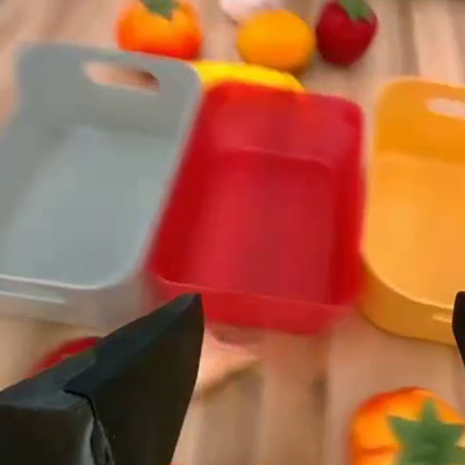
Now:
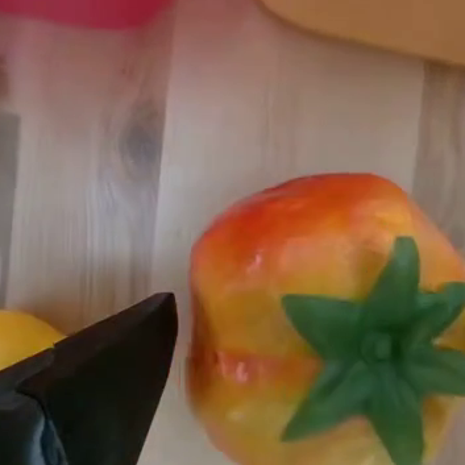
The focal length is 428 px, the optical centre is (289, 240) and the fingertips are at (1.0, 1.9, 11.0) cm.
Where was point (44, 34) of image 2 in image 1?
[275, 339]
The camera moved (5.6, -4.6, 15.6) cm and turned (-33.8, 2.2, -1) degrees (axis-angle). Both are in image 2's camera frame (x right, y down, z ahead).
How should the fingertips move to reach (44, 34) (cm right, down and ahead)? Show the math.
Match in image 1: (275, 339)
Lens distortion: small
Corrected for the turn = (275, 339) rotated by (33.8, -2.2, 1) degrees = (258, 77)
Parallax in x = 258 - 44 = 214 px
Pixels from centre = 258 - 289 = -31 px
Depth = (focal length * move right - pixels from centre * move ahead) / parallax = (428 * 5.6 - (-31) * 15.6) / 214 = (2396.8 - (-483.6)) / 214 = 2880.4 / 214 = 13.5 cm
Right of the camera ≈ -7.9 cm
Down from the camera ≈ -6.6 cm
Offset = (right, down, depth) - fingertips = (-7.9, -6.6, 13.5) - (1.0, 1.9, 11.0) = (-8.9, -8.5, 2.5) cm
Is that point where the fingertips would close? no
